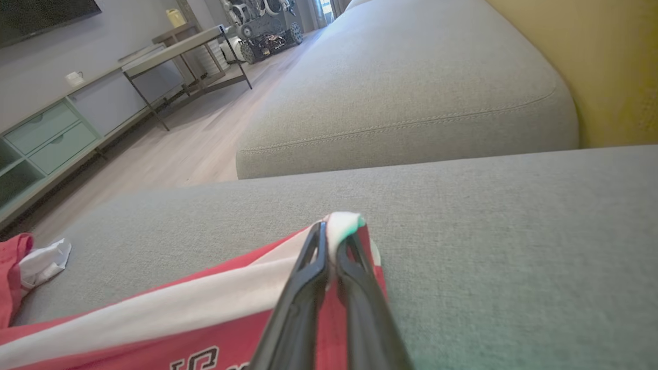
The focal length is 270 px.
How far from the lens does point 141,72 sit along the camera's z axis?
188.4cm

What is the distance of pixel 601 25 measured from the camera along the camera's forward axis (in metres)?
0.31

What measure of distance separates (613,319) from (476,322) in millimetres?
57

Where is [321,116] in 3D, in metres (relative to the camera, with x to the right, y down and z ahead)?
(-0.013, -0.113, 0.455)

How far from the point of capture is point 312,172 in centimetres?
45.5

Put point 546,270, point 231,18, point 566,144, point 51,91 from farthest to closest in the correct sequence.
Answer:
point 231,18, point 51,91, point 566,144, point 546,270

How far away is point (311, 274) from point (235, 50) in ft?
11.98

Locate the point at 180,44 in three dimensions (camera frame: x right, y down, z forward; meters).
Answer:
(-1.031, -0.975, 1.892)

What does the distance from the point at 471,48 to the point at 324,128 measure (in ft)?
0.92

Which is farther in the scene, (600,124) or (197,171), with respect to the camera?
(197,171)

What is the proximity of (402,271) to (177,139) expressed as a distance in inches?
78.86

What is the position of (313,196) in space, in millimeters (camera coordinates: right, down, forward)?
(-15, 11, 250)

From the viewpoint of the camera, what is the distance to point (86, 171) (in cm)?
198.1

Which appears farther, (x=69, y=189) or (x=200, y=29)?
(x=200, y=29)

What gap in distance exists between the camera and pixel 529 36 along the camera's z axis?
0.52m

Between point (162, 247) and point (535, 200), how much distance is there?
1.044 ft

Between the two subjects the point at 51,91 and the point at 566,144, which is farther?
the point at 51,91

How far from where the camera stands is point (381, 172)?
0.835 feet

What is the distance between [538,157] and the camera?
0.21 m

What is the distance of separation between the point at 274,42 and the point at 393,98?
9.799 ft

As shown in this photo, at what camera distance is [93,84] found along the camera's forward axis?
6.182 feet

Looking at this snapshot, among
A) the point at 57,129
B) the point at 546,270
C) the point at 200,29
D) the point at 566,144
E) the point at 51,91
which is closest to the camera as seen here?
the point at 546,270

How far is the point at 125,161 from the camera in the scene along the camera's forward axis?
6.029 ft
